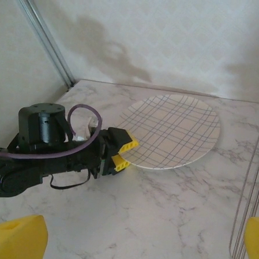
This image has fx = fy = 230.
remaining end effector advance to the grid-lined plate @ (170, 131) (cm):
41.5
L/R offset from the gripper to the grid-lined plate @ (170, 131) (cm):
right 5.6
